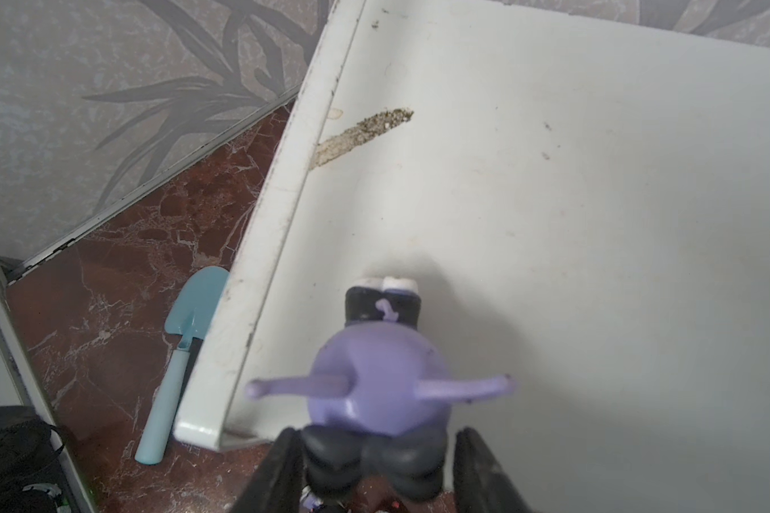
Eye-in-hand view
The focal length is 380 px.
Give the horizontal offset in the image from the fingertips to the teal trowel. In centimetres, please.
Roughly 20.5 cm left for the teal trowel.
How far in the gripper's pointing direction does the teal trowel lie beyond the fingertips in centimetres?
26.4 cm more.
